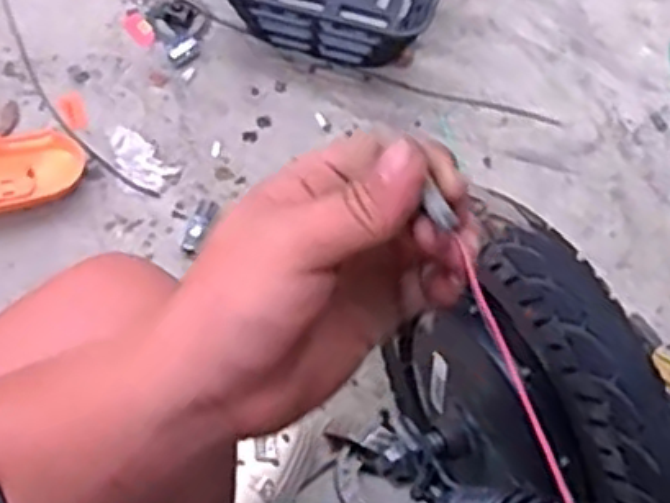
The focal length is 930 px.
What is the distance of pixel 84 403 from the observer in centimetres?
35.0

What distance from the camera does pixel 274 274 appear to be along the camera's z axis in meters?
0.32

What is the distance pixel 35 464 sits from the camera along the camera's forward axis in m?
0.35

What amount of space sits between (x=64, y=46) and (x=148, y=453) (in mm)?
986

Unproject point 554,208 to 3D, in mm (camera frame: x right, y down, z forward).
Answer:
(269, -53, 1189)

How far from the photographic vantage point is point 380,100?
123.5 centimetres

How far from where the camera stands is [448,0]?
52.02 inches

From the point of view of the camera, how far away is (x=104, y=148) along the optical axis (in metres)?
1.15

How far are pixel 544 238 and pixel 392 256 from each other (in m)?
0.32

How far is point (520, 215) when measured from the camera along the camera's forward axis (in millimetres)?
693

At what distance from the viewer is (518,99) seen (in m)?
1.26

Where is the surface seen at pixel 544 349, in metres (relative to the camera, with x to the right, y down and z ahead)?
(0.138, 0.065, 0.635)

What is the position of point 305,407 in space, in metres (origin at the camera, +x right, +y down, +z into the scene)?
(-0.012, 0.059, 0.356)

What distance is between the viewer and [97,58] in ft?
4.01
